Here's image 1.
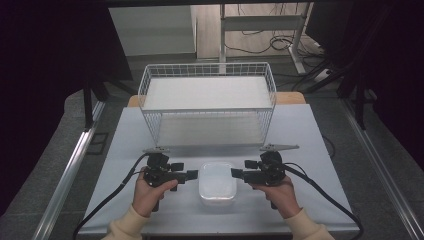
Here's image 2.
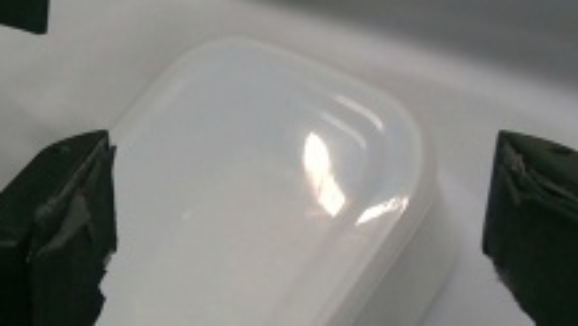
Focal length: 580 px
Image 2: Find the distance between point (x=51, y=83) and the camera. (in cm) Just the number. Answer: 35
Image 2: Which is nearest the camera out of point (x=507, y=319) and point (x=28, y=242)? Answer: point (x=28, y=242)
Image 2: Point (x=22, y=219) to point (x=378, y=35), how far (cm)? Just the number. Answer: 22
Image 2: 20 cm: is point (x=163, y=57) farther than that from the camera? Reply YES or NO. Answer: YES.
